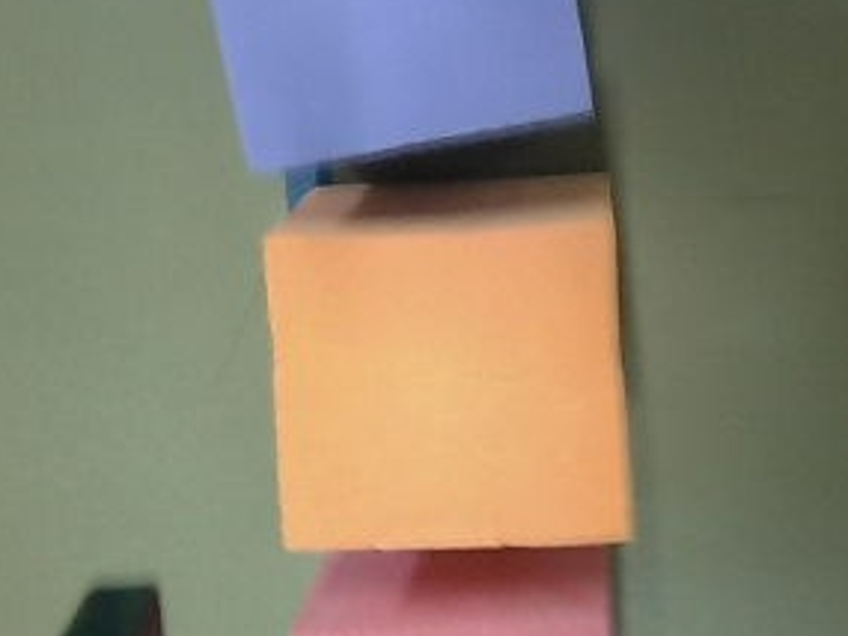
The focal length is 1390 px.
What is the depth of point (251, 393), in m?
0.300
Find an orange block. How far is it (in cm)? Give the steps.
Location: (447, 370)
Endpoints: (275, 376), (617, 356)
Apparent size = √((617 − 275)² + (376 − 356)²) = 343 px
Physical size ≈ 5.9 cm
Depth = focal length × physical size ÷ apparent size = 1390 × 5.9 ÷ 343 = 23.9 cm
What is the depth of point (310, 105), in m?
0.223
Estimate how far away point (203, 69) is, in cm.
28.7
